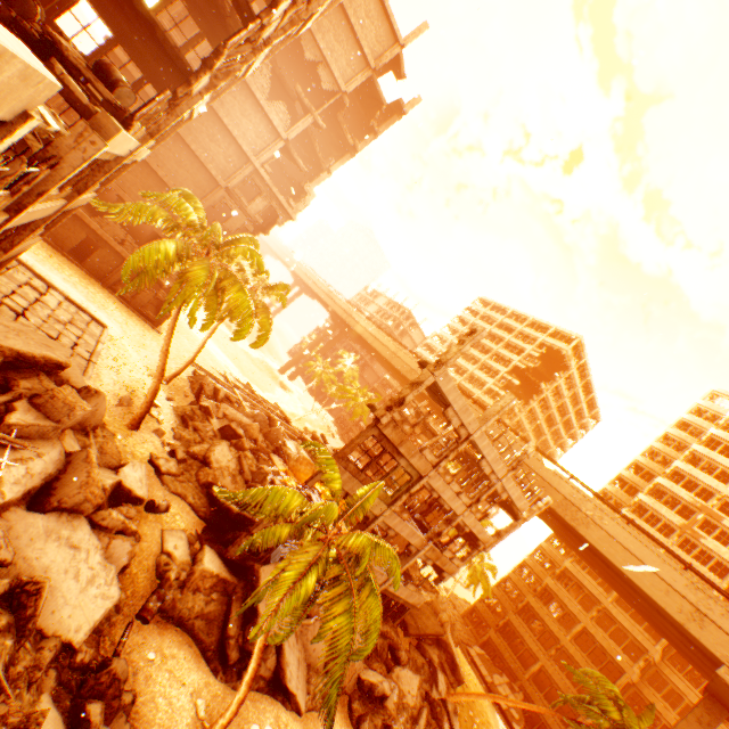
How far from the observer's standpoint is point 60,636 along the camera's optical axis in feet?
29.3

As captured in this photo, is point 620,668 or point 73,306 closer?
point 73,306

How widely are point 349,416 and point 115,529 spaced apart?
6425cm

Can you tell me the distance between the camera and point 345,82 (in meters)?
29.6

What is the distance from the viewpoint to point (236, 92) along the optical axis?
27062 mm

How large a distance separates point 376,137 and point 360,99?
4215mm

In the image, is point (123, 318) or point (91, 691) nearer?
point (91, 691)

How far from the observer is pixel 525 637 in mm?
40625

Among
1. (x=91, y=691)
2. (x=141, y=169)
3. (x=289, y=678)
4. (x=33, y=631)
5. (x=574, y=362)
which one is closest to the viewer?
(x=33, y=631)

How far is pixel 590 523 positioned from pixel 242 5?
1471 inches

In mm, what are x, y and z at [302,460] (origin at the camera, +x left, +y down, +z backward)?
(5455, 8458, -32031)

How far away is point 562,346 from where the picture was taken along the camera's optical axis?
196 feet

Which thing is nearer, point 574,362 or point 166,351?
point 166,351

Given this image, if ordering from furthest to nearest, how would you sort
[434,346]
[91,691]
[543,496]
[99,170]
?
[434,346] → [543,496] → [99,170] → [91,691]

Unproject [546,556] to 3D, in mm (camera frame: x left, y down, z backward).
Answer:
(-26168, 27645, -52500)

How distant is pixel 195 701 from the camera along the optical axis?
11336 mm

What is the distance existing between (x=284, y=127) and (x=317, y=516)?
30.9 metres

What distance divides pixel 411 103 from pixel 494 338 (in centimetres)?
4666

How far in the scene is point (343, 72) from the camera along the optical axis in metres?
29.3

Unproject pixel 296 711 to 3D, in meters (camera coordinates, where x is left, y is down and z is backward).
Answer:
(2.59, 13.25, -13.93)

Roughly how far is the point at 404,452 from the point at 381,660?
42.9 ft

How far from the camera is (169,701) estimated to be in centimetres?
1078

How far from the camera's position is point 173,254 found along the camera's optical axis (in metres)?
15.9
